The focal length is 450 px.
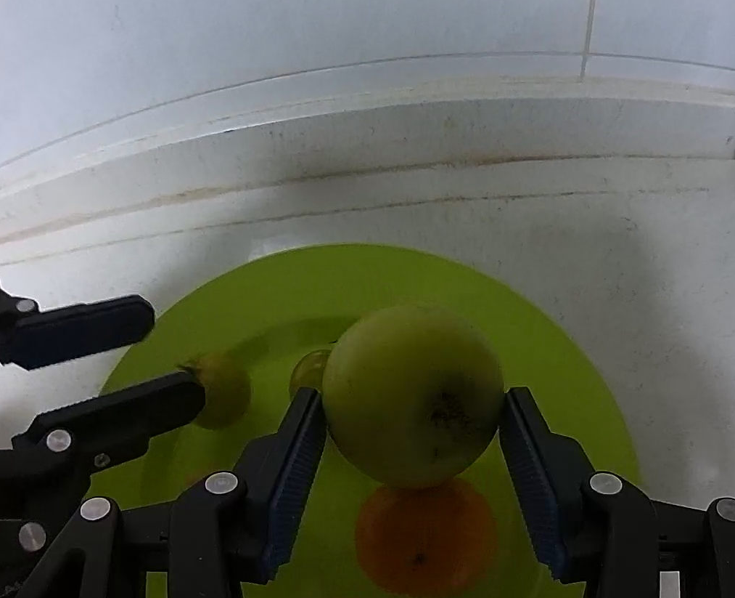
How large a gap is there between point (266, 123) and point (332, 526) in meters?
0.198

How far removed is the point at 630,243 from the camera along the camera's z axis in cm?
19.7

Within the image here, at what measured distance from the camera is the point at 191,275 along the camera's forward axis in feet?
0.764

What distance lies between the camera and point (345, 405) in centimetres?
10.4

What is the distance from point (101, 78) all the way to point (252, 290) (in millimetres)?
166

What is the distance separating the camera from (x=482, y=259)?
0.207m

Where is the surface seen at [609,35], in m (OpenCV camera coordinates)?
(0.126, -0.140, 0.182)

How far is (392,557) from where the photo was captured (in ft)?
0.363

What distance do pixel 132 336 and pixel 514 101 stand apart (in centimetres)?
21.0

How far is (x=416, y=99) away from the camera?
0.215 m

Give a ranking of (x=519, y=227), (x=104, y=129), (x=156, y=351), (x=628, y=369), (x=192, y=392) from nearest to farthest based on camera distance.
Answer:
(x=192, y=392) → (x=628, y=369) → (x=156, y=351) → (x=519, y=227) → (x=104, y=129)

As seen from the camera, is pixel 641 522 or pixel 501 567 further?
pixel 501 567

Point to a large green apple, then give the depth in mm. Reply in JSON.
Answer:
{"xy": [415, 395], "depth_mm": 99}

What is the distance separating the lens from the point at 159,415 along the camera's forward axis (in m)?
0.117

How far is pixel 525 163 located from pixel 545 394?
14.7 centimetres

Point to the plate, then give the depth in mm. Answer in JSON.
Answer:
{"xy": [580, 402], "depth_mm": 142}

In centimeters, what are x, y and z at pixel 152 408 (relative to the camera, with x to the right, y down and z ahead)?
(-6.2, 3.1, 11.4)

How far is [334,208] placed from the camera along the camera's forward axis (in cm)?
24.2

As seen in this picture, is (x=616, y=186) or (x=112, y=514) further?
(x=616, y=186)
